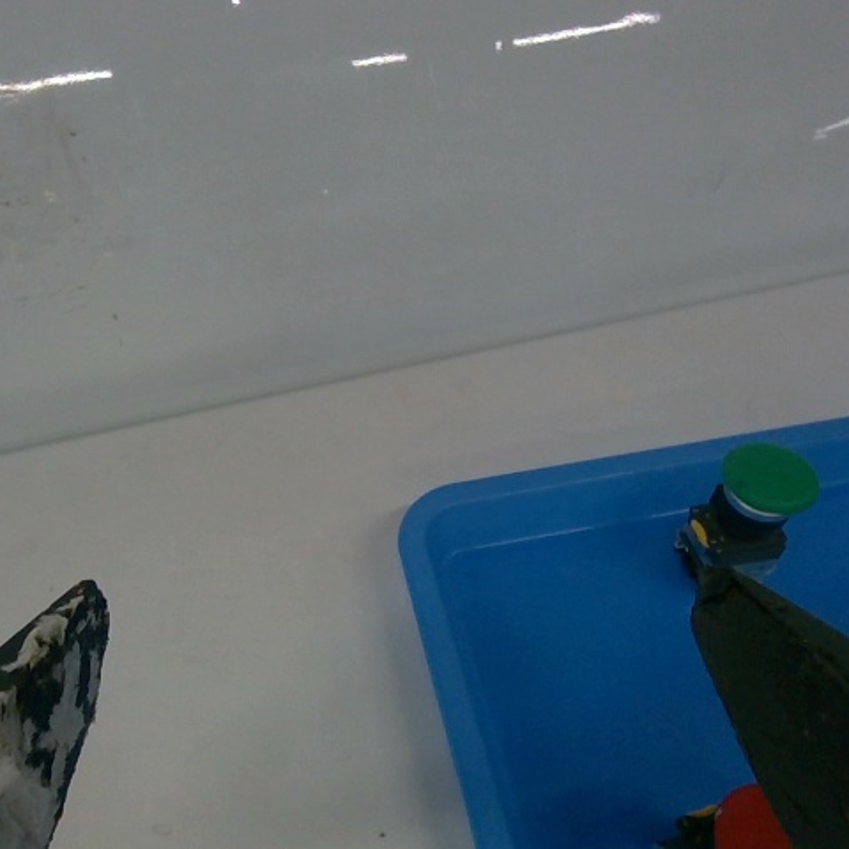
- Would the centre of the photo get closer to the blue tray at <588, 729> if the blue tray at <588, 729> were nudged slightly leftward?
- yes
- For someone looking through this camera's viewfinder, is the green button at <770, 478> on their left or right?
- right
